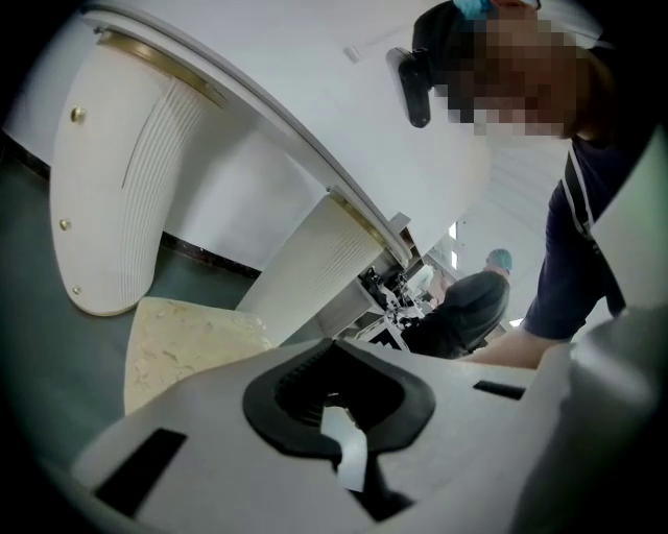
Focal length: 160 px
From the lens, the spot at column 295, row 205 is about 0.800 m away.
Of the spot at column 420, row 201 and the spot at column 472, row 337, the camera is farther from the spot at column 420, row 201.
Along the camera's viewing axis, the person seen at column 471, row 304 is 0.769 m out.
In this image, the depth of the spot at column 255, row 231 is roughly 0.791 m.
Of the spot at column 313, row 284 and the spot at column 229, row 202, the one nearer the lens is the spot at column 313, row 284.
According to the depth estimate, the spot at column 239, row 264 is 0.874 m from the camera.
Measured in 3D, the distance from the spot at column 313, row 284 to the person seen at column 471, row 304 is 0.956 m.
